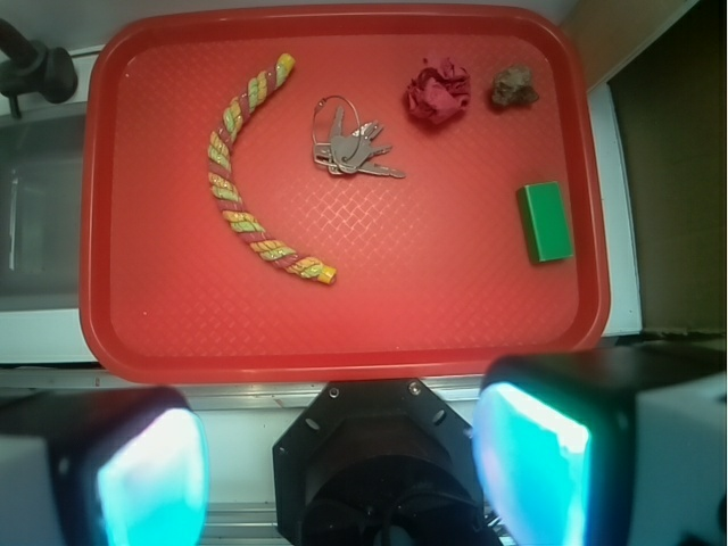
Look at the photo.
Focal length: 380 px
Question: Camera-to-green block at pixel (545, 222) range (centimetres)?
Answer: The camera is 28.8 cm from the green block at pixel (545, 222).

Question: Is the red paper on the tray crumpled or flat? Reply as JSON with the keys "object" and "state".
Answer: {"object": "red paper", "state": "crumpled"}

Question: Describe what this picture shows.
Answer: A red tray seen from above holds a twisted multicoloured rope-like stick, a bunch of keys on a ring, a crumpled piece of red paper, a small brownish lump and a green block, with the gripper's parts visible at the bottom.

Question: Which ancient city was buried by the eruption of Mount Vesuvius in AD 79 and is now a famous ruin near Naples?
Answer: Pompeii

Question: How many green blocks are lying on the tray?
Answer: There is one green block on the tray.

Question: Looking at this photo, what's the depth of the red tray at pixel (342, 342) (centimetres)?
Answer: Its depth is about 29.1 cm.

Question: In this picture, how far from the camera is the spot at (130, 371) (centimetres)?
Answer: Roughly 27.4 cm from the viewpoint.

